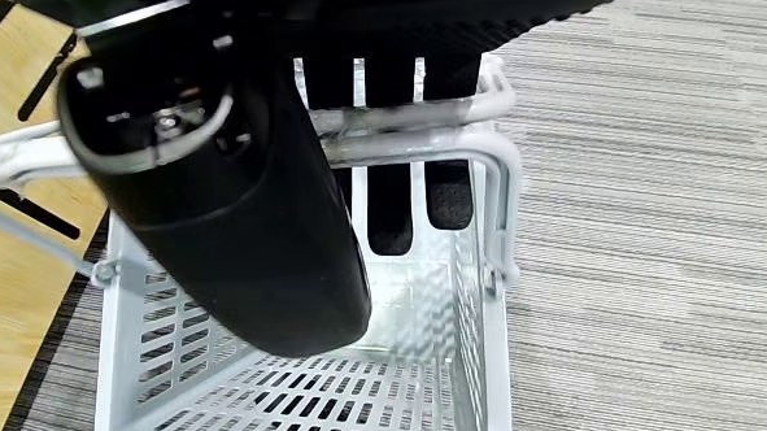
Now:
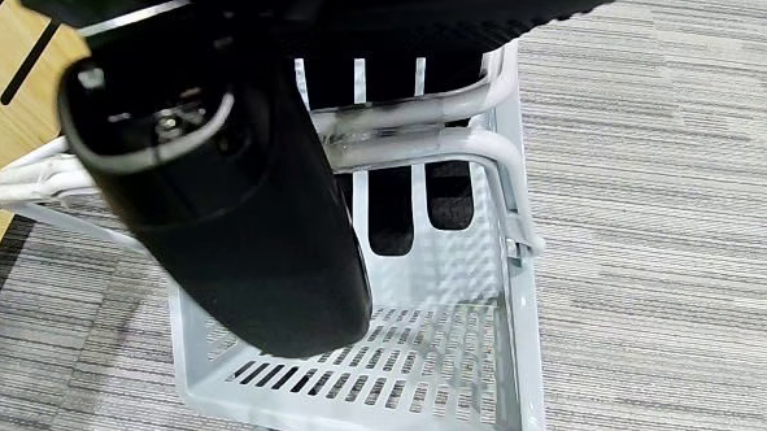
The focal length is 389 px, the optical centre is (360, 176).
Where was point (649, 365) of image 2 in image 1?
[756, 413]
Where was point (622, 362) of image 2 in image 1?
[728, 411]
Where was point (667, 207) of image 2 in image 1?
[764, 239]
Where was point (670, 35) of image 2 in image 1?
[749, 53]
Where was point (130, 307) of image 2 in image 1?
hidden
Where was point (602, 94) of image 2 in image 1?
[684, 115]
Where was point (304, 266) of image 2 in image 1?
on the gripper
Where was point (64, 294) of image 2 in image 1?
hidden
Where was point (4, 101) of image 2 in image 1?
hidden
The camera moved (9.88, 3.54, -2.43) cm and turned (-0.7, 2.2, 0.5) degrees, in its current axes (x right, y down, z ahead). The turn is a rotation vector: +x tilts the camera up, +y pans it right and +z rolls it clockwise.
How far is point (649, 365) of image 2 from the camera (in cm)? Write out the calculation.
In image 1: (756, 413)
Lens distortion: too large to triangulate
Estimated depth ≈ 55.2 cm
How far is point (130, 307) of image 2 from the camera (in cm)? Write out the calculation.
In image 1: hidden, so can't triangulate
Estimated depth ≈ 62.5 cm
